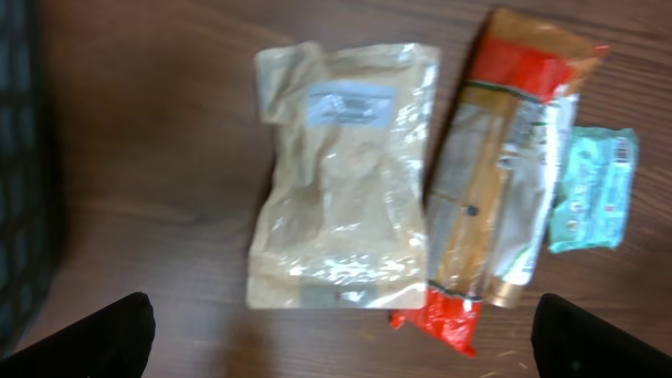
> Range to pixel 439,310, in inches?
12.9
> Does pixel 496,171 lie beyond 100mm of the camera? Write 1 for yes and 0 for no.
1
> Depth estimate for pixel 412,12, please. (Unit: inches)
11.9
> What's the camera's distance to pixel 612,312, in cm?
43.2
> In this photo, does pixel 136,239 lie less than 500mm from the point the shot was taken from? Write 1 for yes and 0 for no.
1
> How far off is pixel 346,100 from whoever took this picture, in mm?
277
